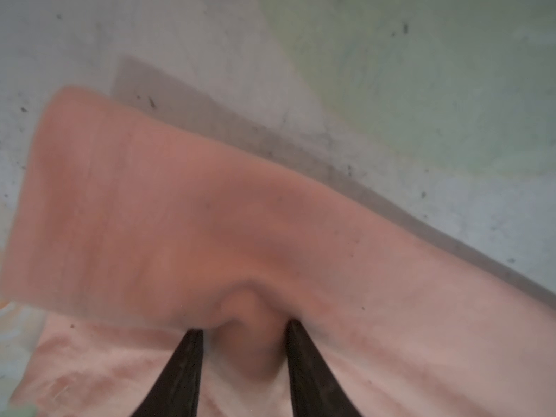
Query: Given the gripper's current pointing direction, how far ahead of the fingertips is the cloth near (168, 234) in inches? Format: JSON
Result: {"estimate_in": 0.4}
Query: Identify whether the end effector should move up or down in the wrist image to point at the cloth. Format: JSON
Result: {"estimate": "up"}
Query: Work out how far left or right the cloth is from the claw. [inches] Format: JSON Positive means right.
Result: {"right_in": -1.1}
